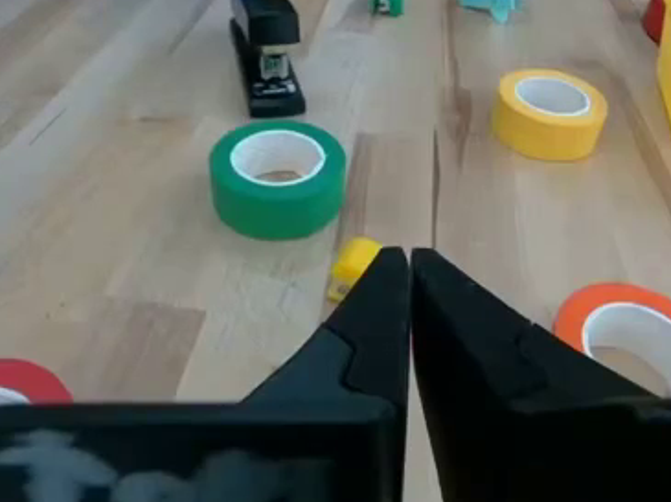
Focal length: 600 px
### If the gripper drifted off the green tape roll seen at (276,160) and ended up over the orange tape roll seen at (618,317), which way did it drift, left or right?
a) right b) left
a) right

### Which way, right or left in the image, would the stapler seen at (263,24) be shoved if the orange tape roll seen at (618,317) were pushed straight into it?
a) right b) left
b) left

### If the photo were a map with north at the top, would the orange tape roll seen at (618,317) be north of the stapler?
a) yes b) no
b) no

